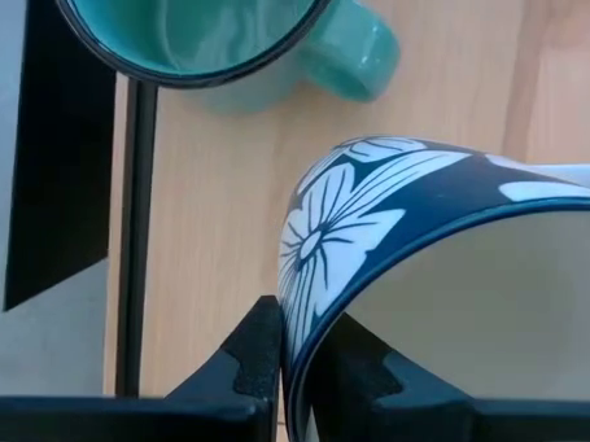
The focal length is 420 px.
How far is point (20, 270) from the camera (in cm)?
48.4
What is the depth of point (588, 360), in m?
0.116
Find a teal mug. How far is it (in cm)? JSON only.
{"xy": [230, 49], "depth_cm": 23.4}
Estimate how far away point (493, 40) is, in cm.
21.8
